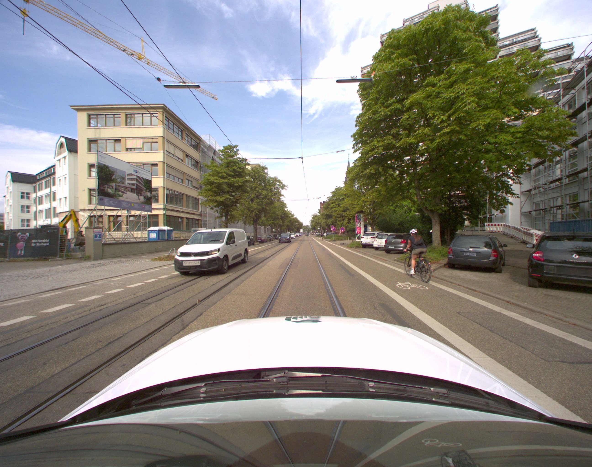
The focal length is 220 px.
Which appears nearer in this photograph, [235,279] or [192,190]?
[235,279]

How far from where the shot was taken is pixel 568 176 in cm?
1611

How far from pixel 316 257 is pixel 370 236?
9138 millimetres

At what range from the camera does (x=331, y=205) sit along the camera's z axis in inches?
1706

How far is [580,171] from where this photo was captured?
1476 cm

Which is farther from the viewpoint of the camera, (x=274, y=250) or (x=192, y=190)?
(x=192, y=190)

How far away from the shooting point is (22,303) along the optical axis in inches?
211

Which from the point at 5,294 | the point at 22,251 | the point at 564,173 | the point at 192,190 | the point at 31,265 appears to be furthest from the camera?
the point at 192,190

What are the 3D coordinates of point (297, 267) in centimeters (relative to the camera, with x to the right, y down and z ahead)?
(-11, 154, 986)

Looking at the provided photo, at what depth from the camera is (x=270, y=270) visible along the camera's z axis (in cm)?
902

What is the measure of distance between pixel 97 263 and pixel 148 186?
28.7 feet

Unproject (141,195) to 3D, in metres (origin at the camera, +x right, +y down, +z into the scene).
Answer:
(-12.87, -2.98, 17.99)

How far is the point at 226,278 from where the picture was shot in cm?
768

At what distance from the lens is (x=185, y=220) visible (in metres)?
40.2

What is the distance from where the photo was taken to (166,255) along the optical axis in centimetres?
1484

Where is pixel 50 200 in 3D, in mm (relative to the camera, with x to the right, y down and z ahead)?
(-66548, -8342, 59066)

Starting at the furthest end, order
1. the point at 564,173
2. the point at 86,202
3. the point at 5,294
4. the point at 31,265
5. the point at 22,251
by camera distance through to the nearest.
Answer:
1. the point at 86,202
2. the point at 564,173
3. the point at 22,251
4. the point at 31,265
5. the point at 5,294

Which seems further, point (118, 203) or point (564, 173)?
point (564, 173)

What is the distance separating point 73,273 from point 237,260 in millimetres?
7091

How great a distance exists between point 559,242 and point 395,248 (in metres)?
8.93

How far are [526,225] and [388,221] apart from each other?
1382 cm

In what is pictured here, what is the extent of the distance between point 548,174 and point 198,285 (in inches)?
1038

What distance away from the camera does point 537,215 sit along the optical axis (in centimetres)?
2142
